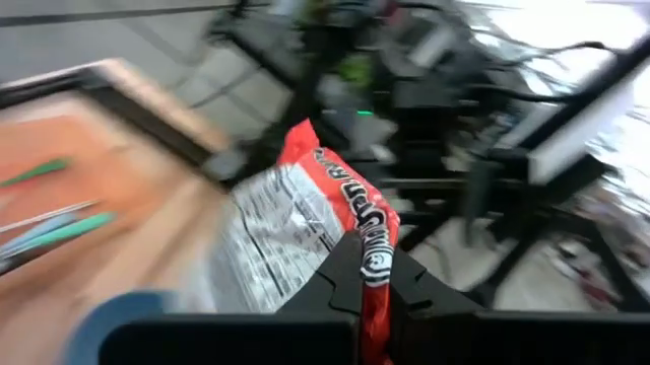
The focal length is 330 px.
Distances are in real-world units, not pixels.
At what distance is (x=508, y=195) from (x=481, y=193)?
3.1 cm

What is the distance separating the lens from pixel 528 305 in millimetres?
3690

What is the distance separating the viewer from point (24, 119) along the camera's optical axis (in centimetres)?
50.9

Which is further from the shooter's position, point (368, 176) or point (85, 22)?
point (85, 22)

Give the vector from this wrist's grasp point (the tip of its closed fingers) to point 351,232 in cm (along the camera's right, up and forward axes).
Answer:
(-0.3, 0.4, -0.6)

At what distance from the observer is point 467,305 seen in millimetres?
60

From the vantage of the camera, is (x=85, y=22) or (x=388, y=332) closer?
(x=388, y=332)

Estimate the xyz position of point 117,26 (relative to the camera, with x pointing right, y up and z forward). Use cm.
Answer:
(-164.5, 124.2, 254.2)

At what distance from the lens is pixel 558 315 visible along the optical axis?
1.38 inches

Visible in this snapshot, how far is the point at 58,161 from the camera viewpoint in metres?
0.497

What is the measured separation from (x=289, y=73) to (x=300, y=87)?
50.8 centimetres

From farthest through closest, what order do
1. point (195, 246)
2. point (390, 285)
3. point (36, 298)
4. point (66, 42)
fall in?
point (66, 42)
point (195, 246)
point (36, 298)
point (390, 285)

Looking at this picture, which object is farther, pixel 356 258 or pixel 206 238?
pixel 206 238

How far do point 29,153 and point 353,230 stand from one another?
1.889 feet

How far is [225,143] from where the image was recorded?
0.806 meters

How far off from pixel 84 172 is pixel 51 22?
92.73 inches

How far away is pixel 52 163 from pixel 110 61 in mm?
360

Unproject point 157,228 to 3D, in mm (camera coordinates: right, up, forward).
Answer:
(-276, -70, 532)

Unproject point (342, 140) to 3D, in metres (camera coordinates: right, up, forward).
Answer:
(0.052, 0.156, 1.139)

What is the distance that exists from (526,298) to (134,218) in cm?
436.6

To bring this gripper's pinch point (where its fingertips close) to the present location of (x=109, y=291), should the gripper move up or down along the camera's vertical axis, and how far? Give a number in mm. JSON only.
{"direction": "down", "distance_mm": 119}

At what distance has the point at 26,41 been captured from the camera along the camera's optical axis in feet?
6.113

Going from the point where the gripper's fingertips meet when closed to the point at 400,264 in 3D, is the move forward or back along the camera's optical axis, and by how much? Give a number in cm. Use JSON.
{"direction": "back", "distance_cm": 3.1}

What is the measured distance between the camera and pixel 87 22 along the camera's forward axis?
234.3cm

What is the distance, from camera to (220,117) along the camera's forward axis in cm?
261.4

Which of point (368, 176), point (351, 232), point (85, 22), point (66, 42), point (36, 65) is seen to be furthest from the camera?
point (85, 22)

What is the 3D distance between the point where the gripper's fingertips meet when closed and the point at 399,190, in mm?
209
